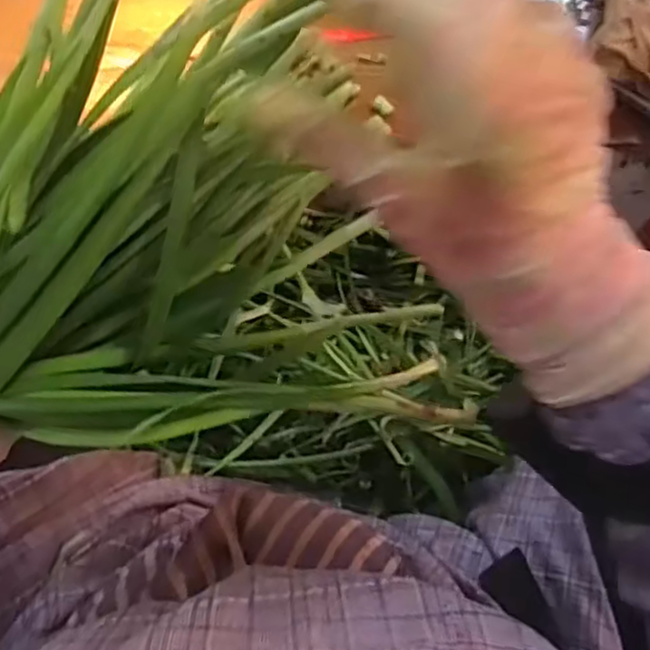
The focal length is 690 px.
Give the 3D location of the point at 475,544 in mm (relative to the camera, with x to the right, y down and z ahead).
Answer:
(99, 143, 455)

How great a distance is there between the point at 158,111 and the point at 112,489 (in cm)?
29.4

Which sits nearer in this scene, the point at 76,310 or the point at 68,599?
the point at 76,310

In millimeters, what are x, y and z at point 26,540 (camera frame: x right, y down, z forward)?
(-168, 121, 413)

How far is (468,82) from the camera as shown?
19.8 cm

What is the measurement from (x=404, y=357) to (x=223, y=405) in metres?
0.298

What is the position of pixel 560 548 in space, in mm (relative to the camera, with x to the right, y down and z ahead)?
(144, 136, 419)

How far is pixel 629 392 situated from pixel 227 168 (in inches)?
6.95

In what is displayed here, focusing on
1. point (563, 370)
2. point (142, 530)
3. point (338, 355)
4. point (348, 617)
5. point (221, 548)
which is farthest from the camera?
point (338, 355)

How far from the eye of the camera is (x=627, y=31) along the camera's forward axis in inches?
19.02

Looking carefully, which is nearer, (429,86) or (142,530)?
(429,86)

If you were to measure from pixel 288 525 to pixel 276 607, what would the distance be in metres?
0.119

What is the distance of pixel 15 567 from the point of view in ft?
1.324

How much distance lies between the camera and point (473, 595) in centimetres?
40.6

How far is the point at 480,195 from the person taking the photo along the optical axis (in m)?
0.210

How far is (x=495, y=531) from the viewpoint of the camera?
1.489 feet

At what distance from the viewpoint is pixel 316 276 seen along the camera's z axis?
58.0 cm

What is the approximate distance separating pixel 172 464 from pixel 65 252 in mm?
323

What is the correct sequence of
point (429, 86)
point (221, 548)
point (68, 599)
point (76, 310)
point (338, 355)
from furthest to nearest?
point (338, 355) > point (68, 599) > point (221, 548) > point (76, 310) > point (429, 86)

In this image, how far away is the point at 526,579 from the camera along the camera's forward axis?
1.361 ft

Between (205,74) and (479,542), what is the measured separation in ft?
1.131

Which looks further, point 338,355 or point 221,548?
point 338,355

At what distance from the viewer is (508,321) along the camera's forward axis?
235 mm
